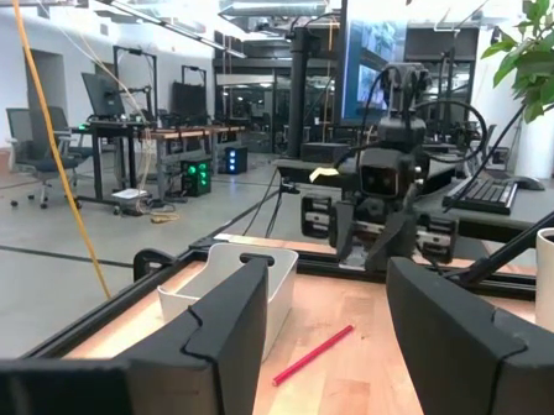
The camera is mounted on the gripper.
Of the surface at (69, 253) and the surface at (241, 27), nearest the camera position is the surface at (69, 253).
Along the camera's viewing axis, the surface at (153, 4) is 17.9 feet out.
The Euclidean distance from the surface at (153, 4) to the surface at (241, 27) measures 3.9 feet.
